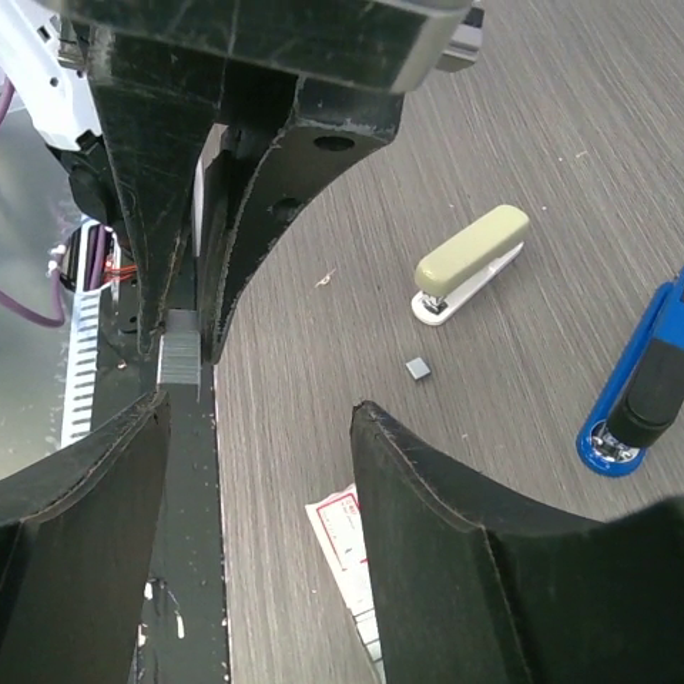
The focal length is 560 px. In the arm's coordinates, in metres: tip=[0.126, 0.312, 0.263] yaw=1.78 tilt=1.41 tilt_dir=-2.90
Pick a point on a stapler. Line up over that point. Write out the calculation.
Stapler: pixel (458, 270)
Going straight down, the gripper lands at: (337, 559)
Gap right in the image ≈ 0.097 m
Gap up in the image ≈ 0.176 m
Image right, in the arm's axes = (cos(yaw), sin(yaw)) = (cos(1.78), sin(1.78)) = (-0.208, 0.978)
Image up, in the arm's axes = (-sin(yaw), cos(yaw)) = (-0.978, -0.208)
Move = gap right × image right + gap up × image up = 0.097 × (-0.208, 0.978) + 0.176 × (-0.978, -0.208) = (-0.192, 0.058) m
Goal = tip + move = (0.126, 0.312) + (-0.192, 0.058) = (-0.066, 0.370) m
Length of the move = √((-0.192)² + 0.058²) = 0.201 m
Lined up already (within 0.02 m)? 0.201 ≥ 0.02, so no
